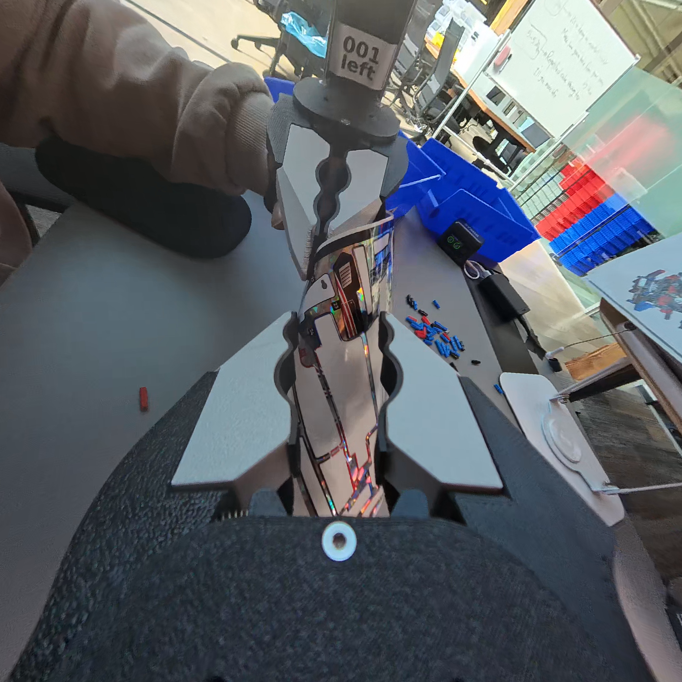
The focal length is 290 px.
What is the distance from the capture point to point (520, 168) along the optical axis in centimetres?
391.8

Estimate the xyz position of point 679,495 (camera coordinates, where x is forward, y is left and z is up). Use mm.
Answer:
(2136, -2525, -1155)

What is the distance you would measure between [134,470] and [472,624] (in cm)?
7.0

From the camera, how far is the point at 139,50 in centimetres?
22.3

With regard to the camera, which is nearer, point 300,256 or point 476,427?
point 476,427

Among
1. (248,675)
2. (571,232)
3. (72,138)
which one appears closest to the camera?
(248,675)

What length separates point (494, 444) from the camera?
2.78 inches

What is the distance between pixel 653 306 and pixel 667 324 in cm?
2.9

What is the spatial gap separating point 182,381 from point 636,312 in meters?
0.498

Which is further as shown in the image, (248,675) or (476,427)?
(476,427)

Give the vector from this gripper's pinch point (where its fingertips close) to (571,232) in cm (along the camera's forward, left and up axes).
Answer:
(403.6, -337.7, 156.9)

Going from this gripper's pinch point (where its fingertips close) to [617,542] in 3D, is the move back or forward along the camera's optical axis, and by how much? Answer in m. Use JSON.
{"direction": "forward", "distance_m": 0.232}

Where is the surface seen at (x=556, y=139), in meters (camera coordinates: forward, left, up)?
(2.509, -1.886, 1.768)

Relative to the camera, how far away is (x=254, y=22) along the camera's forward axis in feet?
9.389

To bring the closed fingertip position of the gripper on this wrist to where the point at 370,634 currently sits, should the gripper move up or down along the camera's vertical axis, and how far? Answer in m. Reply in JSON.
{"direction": "down", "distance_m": 0.055}

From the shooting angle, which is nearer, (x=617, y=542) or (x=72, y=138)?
(x=72, y=138)

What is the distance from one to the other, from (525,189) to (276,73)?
4465 millimetres

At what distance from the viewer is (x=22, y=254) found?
219 millimetres

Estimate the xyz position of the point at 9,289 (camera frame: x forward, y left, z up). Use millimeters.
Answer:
(203, 236, 36)

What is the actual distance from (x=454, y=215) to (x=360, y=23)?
0.493 metres

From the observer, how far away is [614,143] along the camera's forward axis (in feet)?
12.083

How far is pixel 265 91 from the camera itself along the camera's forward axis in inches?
9.67

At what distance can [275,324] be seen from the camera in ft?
0.392

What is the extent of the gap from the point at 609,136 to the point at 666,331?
5.360 m

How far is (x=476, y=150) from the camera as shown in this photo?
291.4cm

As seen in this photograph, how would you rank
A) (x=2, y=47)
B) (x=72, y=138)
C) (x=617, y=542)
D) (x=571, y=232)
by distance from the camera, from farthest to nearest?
(x=571, y=232) → (x=617, y=542) → (x=72, y=138) → (x=2, y=47)

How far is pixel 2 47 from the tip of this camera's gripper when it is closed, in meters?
0.298
